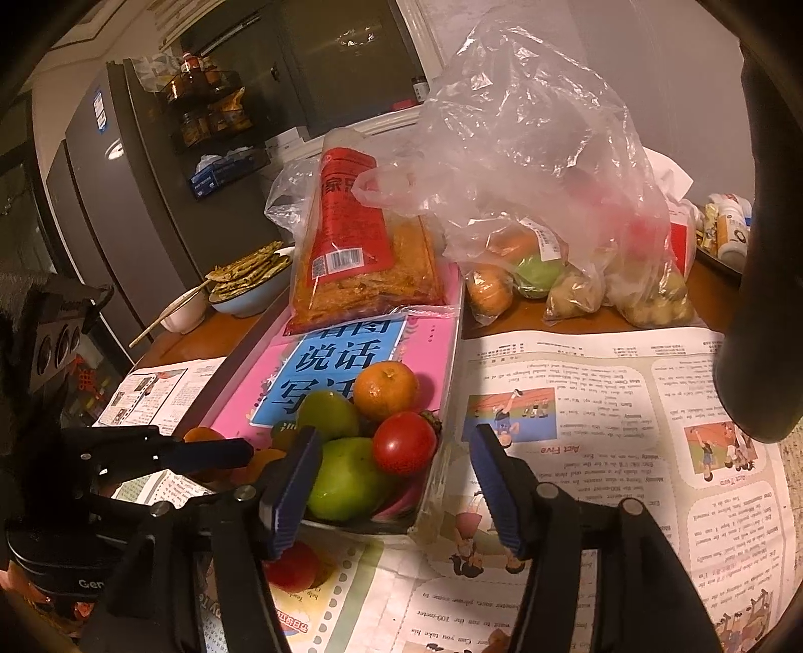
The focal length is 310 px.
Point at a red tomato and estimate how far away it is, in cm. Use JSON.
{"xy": [405, 443], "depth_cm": 13.4}
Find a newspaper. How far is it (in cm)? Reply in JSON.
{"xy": [154, 395], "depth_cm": 35.6}
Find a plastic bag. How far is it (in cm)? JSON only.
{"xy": [364, 261], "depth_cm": 28.6}
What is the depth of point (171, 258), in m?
0.769
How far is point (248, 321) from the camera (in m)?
0.443
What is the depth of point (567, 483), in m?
0.140
